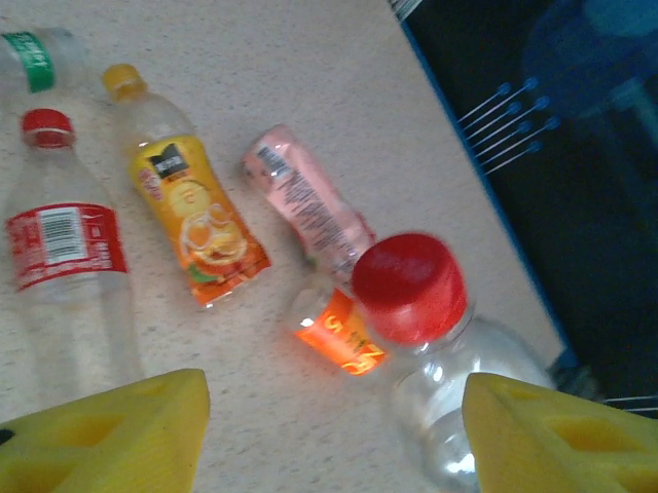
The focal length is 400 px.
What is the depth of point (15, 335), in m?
0.252
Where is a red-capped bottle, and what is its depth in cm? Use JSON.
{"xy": [74, 292], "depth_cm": 22.7}
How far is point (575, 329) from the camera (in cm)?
66.5
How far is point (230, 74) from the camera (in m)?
0.442
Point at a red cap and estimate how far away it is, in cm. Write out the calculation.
Position in the image: (46, 127)
Endpoints: (48, 109), (48, 147)
Apparent size = 147 - 109 = 38 px
Actual size ≈ 2.6 cm
Distance = focal length × actual size / apparent size = 400 × 2.6 / 38 = 27.4 cm
